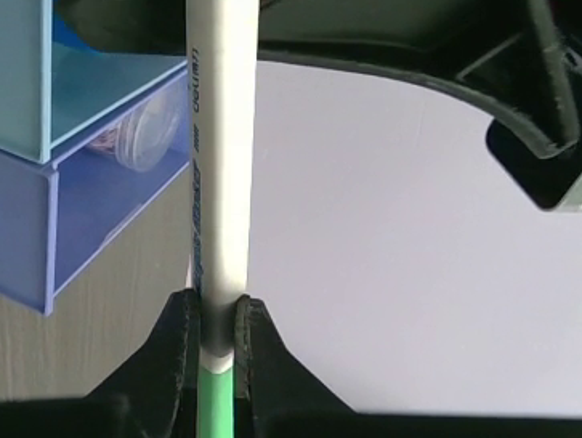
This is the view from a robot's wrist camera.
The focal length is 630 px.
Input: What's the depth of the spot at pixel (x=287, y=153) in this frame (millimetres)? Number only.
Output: 646
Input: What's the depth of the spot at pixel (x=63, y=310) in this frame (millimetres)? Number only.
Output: 450
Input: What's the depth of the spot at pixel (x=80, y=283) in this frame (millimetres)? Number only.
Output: 467
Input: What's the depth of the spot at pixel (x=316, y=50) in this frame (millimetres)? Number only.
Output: 135
